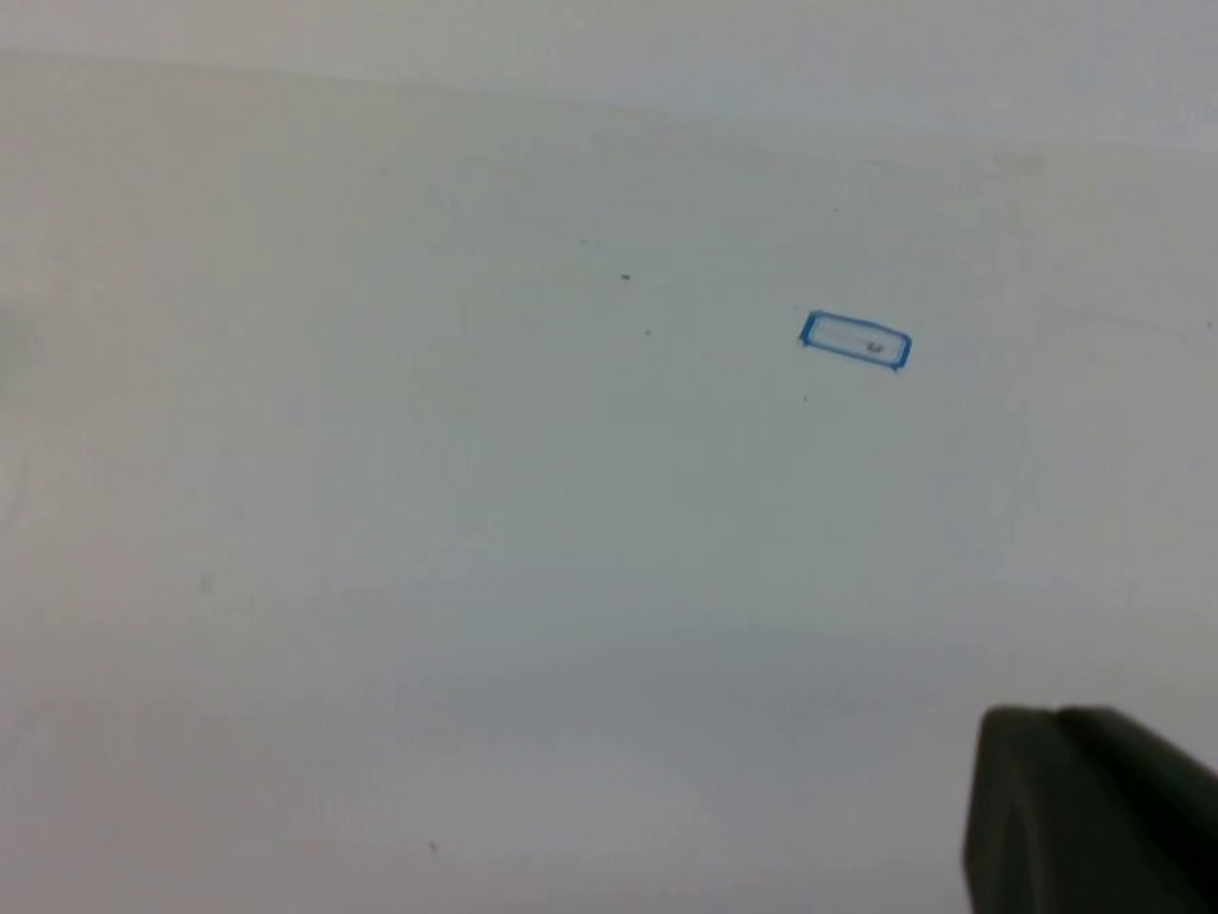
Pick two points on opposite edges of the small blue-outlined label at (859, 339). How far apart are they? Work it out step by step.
True size ≈ 3.6 cm
Endpoints: (805, 324), (908, 353)
Size in pixels = √((908 − 805)² + (353 − 324)²) = 107 px
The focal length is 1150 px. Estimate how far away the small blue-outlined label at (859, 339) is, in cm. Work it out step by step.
Depth = focal length × true size ÷ size in pixels = 1150 × 3.6 ÷ 107 = 38.7 cm
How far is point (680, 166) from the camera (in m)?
0.484
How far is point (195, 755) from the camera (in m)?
0.256
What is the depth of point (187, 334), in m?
0.370
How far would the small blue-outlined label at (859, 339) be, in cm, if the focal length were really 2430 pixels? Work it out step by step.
Depth = focal length × true size ÷ size in pixels = 2430 × 3.6 ÷ 107 = 81.8 cm
